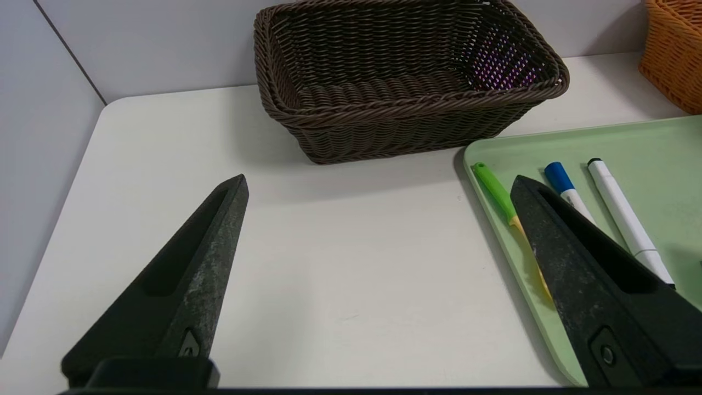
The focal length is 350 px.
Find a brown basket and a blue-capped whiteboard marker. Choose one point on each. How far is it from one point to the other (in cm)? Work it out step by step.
Brown basket: at (396, 77), depth ≈ 48.0 cm
Blue-capped whiteboard marker: at (554, 170), depth ≈ 37.2 cm
Difference across the image ≈ 20.3 cm
Depth difference = 48.0 − 37.2 = 10.8 cm
Total distance = √(difference across the image² + depth difference²) = √(20.3² + 10.8²) = 23.0 cm
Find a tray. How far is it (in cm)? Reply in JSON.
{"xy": [649, 151], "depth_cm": 40.2}
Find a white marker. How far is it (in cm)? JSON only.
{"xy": [639, 244], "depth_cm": 31.7}
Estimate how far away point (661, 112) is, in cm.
45.5
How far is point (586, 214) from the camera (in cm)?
34.2
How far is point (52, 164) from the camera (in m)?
0.373
